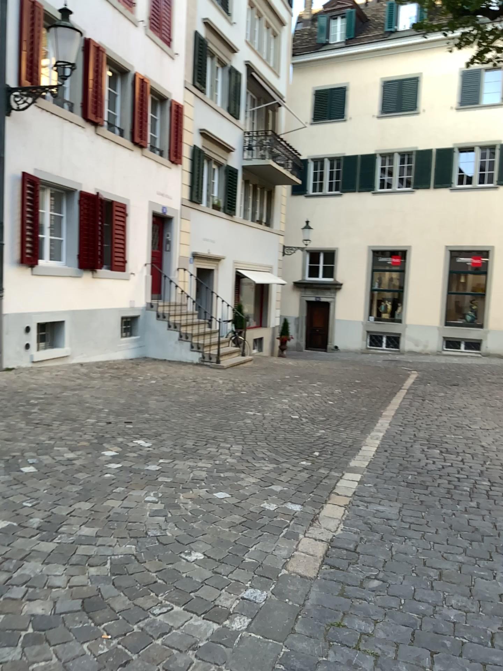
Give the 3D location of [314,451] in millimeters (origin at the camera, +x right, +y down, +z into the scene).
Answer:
(533, 1022, 4672)

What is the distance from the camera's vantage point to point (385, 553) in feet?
9.34

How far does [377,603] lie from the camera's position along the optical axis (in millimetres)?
2373

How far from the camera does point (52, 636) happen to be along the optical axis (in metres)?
1.99

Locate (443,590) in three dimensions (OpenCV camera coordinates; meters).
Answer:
(0.85, 1.16, 2.49)

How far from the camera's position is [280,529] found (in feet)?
9.95

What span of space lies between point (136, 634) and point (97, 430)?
2.95 meters

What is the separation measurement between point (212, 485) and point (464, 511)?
1572 mm

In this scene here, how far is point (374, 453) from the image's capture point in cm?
467

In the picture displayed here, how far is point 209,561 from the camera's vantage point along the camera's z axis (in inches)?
103

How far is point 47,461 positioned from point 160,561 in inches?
65.1

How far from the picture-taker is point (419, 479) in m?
4.00

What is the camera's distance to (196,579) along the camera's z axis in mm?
2439

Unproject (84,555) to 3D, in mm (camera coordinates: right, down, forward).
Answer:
(-762, 1041, 2566)

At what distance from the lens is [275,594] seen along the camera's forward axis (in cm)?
238
